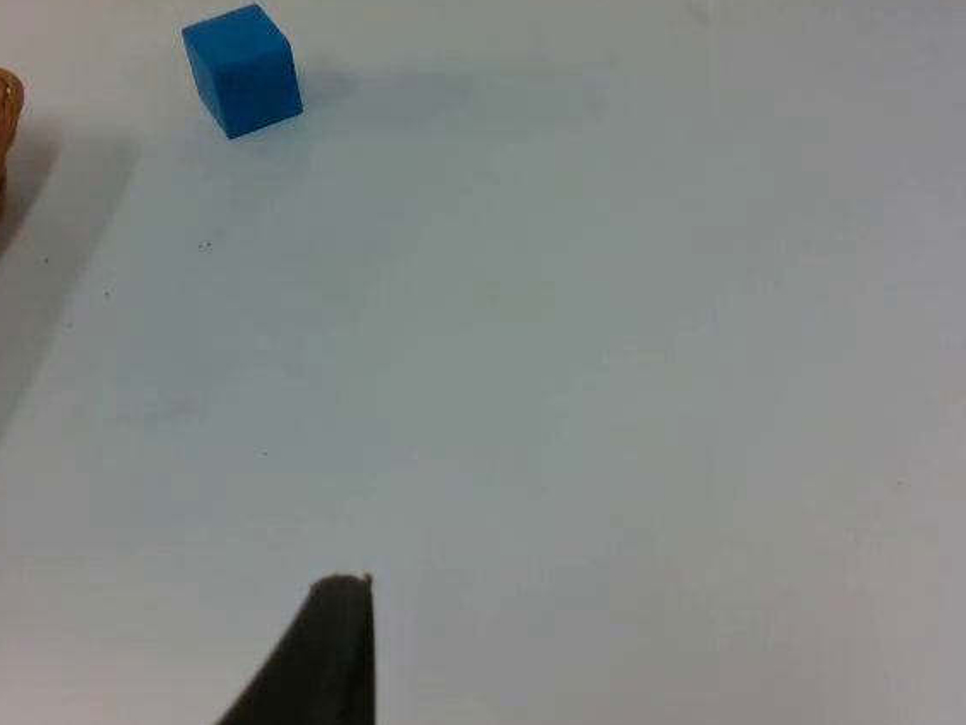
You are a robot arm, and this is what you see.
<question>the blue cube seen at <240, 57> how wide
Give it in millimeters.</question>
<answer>approx. 61 millimeters</answer>
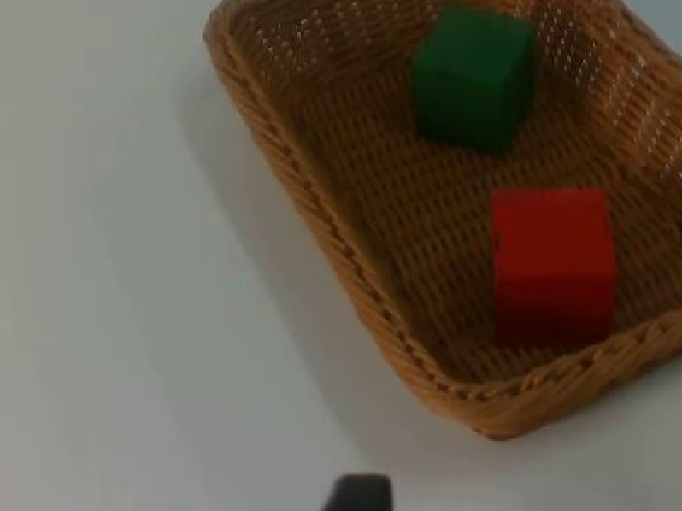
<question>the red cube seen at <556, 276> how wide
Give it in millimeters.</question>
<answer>approx. 49 millimeters</answer>
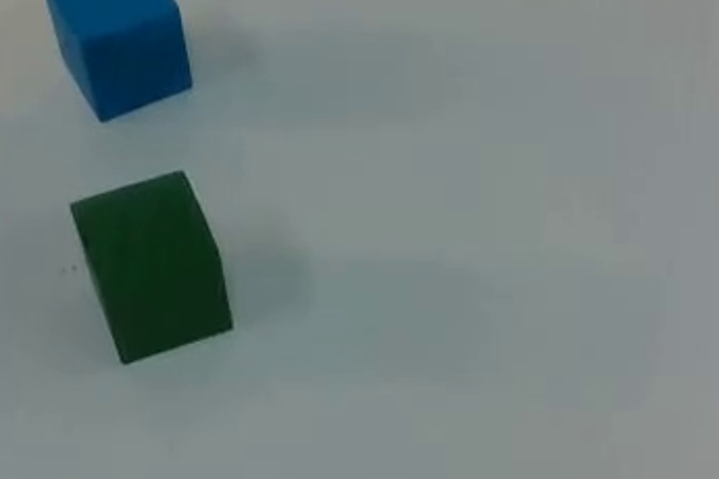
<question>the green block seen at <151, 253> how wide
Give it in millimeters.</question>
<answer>approx. 48 millimeters</answer>
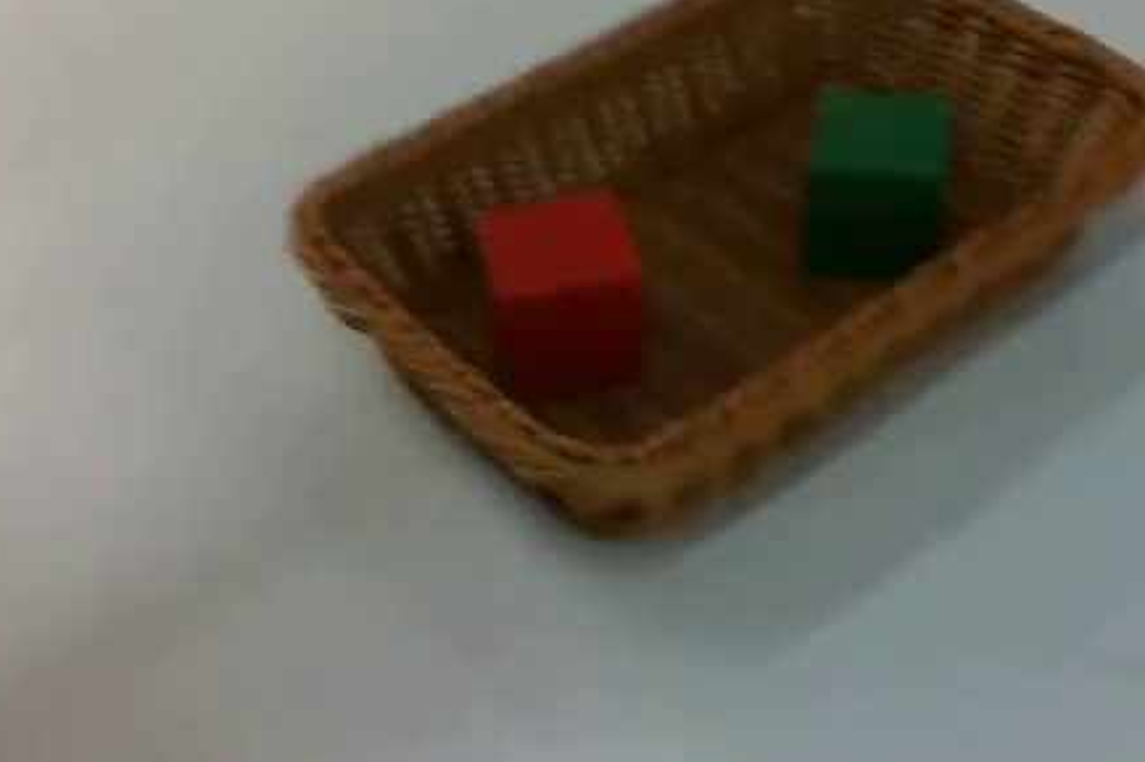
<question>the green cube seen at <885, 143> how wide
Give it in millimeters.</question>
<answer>approx. 48 millimeters</answer>
